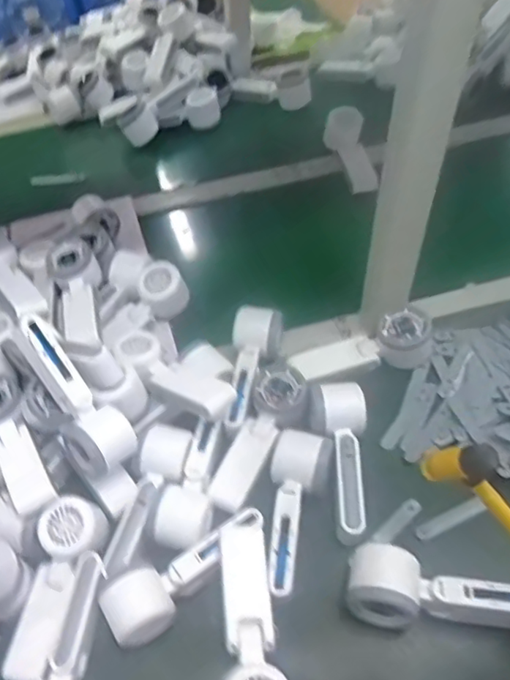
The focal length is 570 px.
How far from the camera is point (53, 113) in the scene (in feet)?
3.463

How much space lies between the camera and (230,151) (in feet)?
4.056

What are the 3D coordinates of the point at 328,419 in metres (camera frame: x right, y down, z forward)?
(0.074, 0.083, 0.595)

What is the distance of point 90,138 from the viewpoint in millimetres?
1091

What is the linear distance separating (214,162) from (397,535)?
919mm

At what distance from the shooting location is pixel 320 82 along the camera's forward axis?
45.35 inches

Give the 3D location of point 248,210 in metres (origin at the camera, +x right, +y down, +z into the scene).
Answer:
(-0.019, -0.286, 1.299)

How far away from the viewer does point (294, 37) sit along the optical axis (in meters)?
1.223

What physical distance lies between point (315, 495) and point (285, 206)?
821mm

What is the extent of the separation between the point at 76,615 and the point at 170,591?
0.085 meters

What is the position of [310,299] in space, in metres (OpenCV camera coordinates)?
(0.120, -0.088, 1.315)

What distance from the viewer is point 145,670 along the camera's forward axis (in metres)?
0.543

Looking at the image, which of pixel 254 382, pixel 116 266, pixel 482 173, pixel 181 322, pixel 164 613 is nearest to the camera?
pixel 164 613

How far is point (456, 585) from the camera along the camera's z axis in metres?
0.486

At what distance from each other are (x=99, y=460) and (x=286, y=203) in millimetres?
868

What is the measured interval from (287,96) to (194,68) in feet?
0.581

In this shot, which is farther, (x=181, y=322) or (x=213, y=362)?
(x=181, y=322)

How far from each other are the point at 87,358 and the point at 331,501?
27.7cm

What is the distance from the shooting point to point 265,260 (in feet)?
4.381

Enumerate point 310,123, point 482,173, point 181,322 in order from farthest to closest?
point 181,322
point 310,123
point 482,173

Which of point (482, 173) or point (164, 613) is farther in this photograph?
point (482, 173)

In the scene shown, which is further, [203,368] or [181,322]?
[181,322]

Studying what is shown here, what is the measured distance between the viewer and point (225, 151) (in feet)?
4.056
